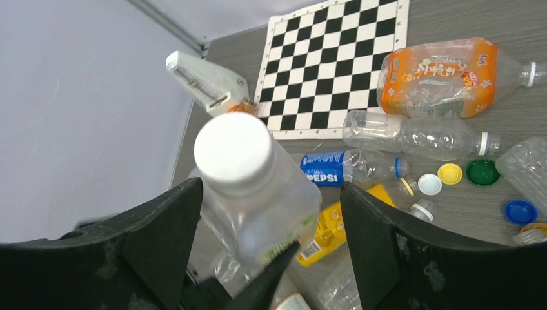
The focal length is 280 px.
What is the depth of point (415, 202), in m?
0.420
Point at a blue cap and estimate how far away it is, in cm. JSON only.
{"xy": [521, 211], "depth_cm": 34.5}
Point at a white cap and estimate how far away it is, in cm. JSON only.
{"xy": [234, 154], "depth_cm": 13.7}
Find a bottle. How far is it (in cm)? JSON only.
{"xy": [439, 139], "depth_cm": 37.8}
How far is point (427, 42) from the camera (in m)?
0.479
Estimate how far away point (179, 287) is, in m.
0.120
